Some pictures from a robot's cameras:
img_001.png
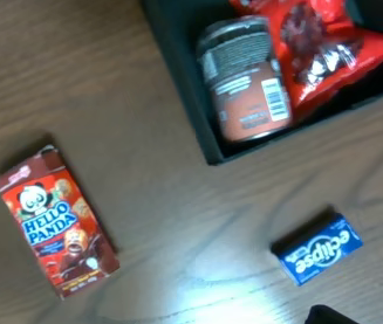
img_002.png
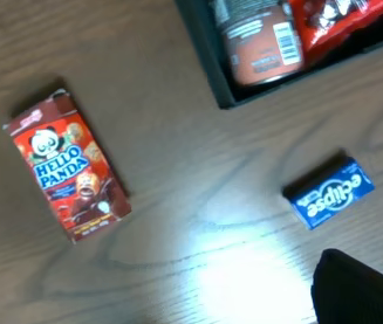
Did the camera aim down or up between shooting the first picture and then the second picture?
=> Down
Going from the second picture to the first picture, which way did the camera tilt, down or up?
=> Up
